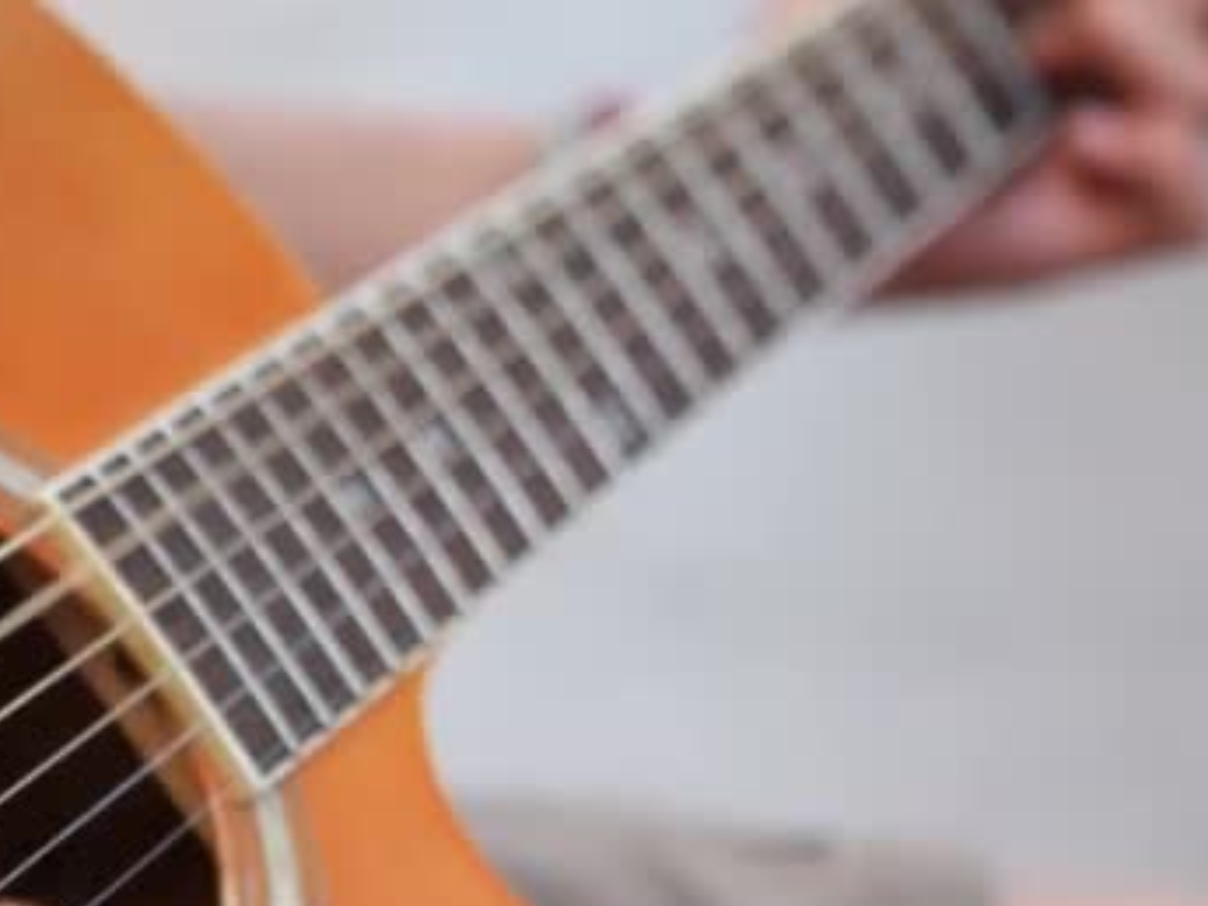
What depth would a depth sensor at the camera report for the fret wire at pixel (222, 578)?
54.1 cm
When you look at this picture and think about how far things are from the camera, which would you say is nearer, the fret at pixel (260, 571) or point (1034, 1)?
the fret at pixel (260, 571)
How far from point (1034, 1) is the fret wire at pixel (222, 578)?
30.4 cm
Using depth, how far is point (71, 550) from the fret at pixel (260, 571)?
3.4 cm
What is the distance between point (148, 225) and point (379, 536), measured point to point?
6.8 cm
